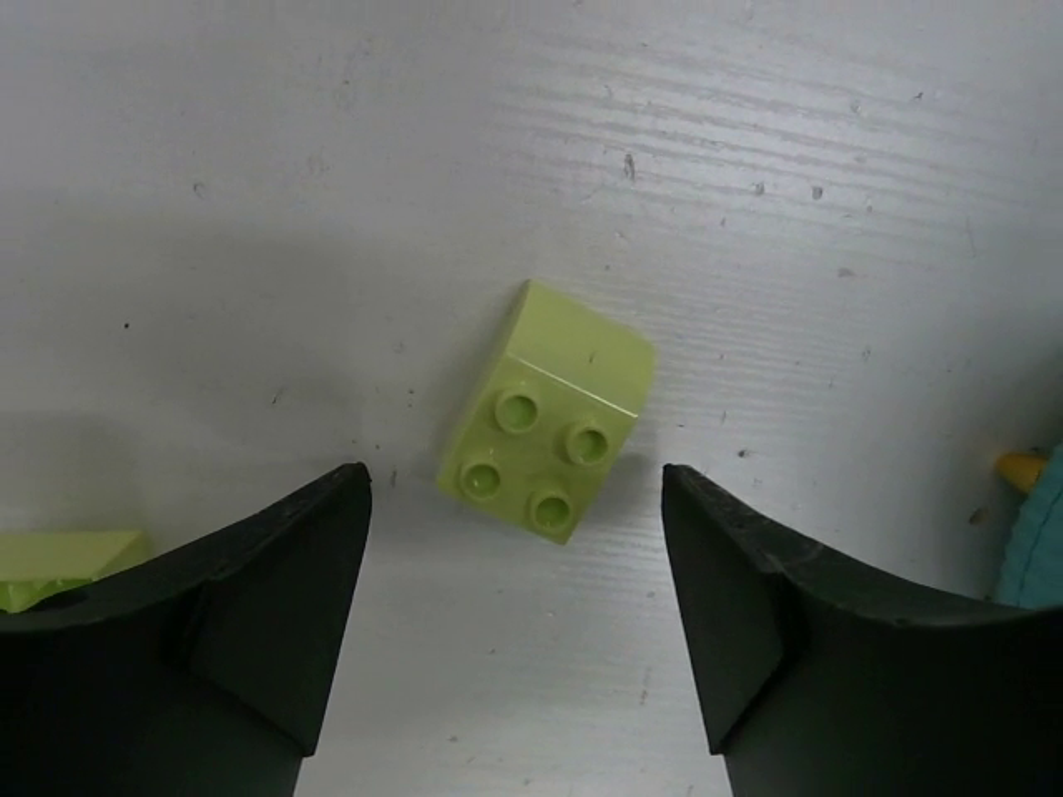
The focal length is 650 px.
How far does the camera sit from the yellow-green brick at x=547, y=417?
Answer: 13.3 centimetres.
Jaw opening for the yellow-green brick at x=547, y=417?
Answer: 3.2 centimetres.
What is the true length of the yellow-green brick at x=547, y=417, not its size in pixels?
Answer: 5.0 centimetres.
